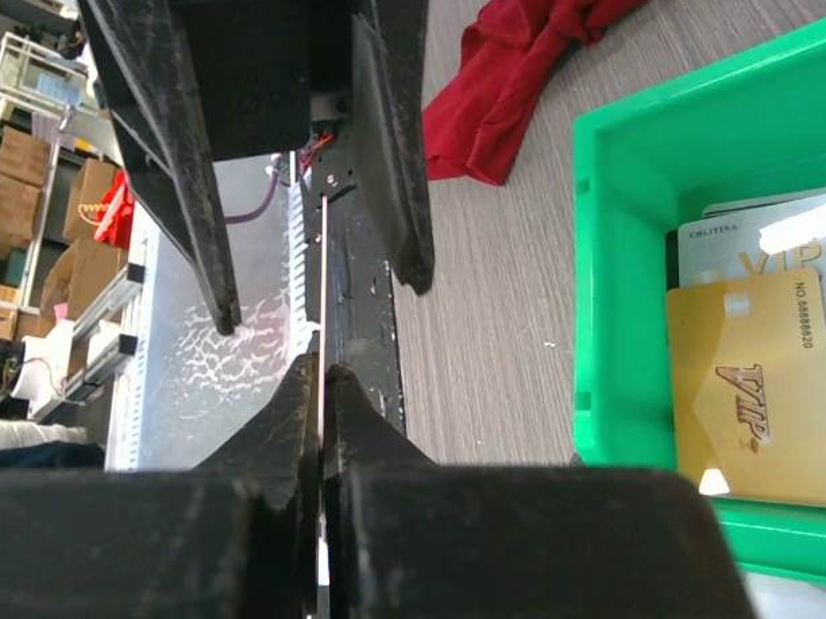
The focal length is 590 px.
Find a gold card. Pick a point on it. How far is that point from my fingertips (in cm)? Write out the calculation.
Where the fingertips would meet: pixel (325, 373), depth ≈ 14.9 cm
Gold card: pixel (751, 362), depth ≈ 22.2 cm
Forward = object depth − fingertip depth = 22.2 − 14.9 = 7.3 cm
Right of the fingertips ≈ 16.2 cm
Down from the fingertips ≈ 0.5 cm
Straight-line distance = √(forward² + right² + down²) = √(7.3² + 16.2² + 0.5²) = 17.8 cm
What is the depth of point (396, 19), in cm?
13.8
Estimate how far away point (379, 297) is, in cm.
44.8
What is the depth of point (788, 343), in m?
0.214
